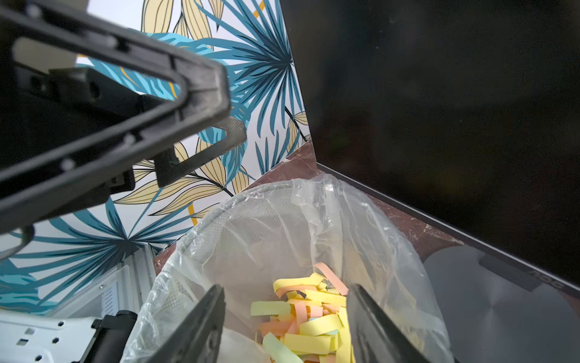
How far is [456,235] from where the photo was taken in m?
0.250

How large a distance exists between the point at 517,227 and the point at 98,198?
33.3cm

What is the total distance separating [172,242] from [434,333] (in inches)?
28.17

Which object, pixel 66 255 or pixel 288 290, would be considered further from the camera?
pixel 66 255

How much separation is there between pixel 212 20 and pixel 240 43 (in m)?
0.084

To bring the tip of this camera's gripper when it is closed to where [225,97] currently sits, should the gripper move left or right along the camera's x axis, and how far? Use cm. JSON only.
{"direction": "left", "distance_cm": 2.0}

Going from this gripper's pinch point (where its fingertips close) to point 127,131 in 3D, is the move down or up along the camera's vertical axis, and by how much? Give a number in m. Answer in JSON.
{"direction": "up", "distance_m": 0.064}

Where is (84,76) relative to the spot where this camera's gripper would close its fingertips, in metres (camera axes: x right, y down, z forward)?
(-0.103, -0.099, 0.008)

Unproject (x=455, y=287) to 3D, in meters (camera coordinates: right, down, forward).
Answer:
(0.293, 0.174, 0.348)

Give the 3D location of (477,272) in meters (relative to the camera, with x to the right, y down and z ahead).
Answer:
(0.335, 0.153, 0.353)

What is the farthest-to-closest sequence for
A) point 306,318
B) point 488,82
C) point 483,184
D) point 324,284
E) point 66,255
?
point 66,255 → point 324,284 → point 306,318 → point 483,184 → point 488,82

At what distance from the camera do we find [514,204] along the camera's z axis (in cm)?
18.4

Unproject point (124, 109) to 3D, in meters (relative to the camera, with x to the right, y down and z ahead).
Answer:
(-0.103, -0.041, 0.130)

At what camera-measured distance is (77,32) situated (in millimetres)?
56

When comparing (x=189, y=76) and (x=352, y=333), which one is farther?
(x=352, y=333)

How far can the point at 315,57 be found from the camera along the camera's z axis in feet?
0.825

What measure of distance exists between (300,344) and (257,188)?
0.743 feet

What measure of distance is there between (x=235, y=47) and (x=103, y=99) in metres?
0.530

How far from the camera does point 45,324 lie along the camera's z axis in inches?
10.49

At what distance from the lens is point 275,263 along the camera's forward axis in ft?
1.061

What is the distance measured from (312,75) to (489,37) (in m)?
0.175

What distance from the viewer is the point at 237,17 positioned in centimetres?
53.1

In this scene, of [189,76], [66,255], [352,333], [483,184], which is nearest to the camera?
[189,76]

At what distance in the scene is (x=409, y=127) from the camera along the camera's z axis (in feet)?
0.704

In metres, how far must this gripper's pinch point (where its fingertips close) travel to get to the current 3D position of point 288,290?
0.283

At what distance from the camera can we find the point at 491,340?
296 millimetres
